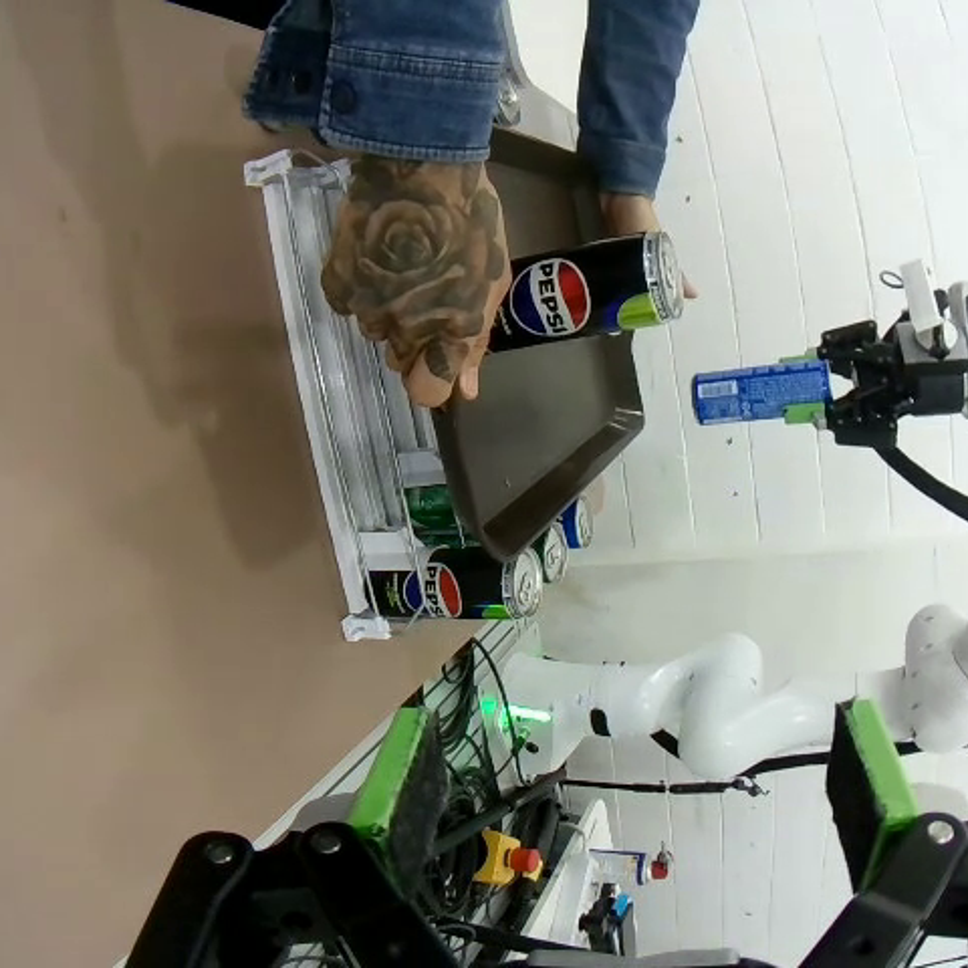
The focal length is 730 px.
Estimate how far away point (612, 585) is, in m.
2.18
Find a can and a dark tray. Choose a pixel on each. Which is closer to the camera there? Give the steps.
Can: pixel (608, 287), depth ≈ 43.7 cm
Dark tray: pixel (555, 414), depth ≈ 61.8 cm
Compare the depths: 43.7 < 61.8
Answer: can
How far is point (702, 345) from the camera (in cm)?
194.1
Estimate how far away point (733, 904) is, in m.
2.21
